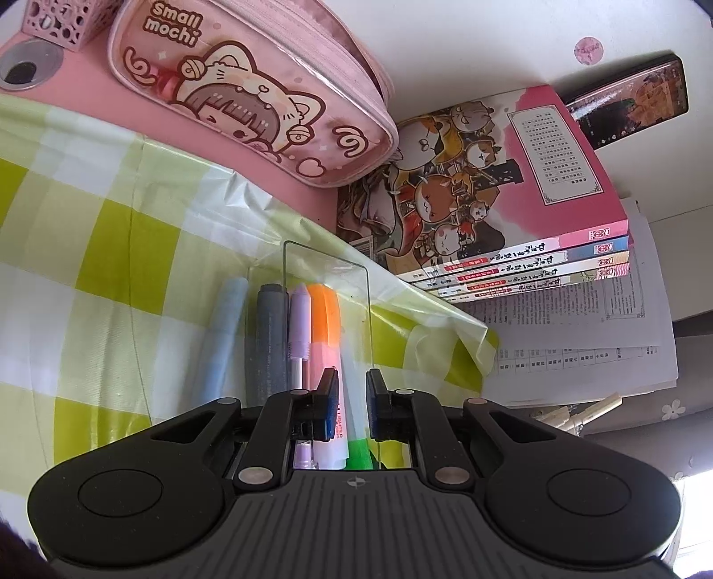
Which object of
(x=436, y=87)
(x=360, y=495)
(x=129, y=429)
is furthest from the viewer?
(x=436, y=87)

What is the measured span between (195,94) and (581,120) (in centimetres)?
32.8

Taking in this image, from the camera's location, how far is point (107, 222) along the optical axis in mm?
144

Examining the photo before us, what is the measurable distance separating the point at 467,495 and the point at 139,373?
162 millimetres

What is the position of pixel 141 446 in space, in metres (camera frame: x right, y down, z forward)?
(-0.051, 0.035, 0.062)

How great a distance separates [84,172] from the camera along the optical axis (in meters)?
0.131

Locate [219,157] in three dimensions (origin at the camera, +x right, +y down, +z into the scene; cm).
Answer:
(-9.6, -10.1, 20.6)

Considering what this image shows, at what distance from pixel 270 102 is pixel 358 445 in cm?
22.6

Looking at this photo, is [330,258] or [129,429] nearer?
[129,429]

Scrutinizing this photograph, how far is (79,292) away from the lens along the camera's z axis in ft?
0.416

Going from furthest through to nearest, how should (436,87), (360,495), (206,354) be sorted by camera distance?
1. (436,87)
2. (206,354)
3. (360,495)

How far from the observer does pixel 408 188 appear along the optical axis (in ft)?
0.867

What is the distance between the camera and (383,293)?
26.1 centimetres

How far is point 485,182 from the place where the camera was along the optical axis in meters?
0.226

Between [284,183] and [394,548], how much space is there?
25.8cm

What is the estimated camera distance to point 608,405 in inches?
9.80

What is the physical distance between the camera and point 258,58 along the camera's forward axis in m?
0.145

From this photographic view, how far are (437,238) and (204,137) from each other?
0.183 m

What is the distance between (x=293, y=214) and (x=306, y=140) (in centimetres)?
5.7

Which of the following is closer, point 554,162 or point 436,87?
point 554,162

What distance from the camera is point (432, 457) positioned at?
67 millimetres

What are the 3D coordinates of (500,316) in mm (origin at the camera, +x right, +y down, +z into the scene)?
(166, 18, 358)

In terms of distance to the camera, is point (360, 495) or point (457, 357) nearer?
point (360, 495)
